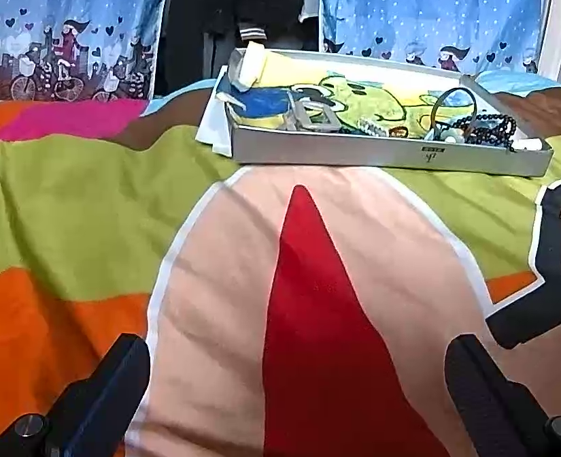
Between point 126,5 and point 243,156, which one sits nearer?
point 243,156

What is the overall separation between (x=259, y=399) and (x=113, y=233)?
17.2 centimetres

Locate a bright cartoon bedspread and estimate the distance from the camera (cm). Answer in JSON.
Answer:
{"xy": [325, 311], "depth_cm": 30.8}

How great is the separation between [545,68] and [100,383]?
141.3 centimetres

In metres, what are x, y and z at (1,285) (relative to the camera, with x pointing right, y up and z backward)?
(-0.218, -0.044, -0.270)

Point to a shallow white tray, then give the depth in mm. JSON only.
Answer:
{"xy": [386, 156], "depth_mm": 371}

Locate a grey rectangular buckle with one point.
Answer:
(311, 118)

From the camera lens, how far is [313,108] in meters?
0.467

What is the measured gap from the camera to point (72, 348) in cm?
24.4

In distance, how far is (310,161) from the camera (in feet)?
1.224

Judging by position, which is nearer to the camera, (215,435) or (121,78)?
(215,435)

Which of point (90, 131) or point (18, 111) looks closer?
point (90, 131)

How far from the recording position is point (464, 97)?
1.833ft

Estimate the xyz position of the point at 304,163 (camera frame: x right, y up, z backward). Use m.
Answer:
(0.022, 0.059, -0.376)

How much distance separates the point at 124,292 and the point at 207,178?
0.414 feet

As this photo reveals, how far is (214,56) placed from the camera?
1.105 meters

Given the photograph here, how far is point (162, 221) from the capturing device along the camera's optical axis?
0.321 metres

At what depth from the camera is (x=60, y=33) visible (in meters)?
0.976

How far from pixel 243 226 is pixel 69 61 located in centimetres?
102.2

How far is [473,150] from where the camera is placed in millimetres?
369
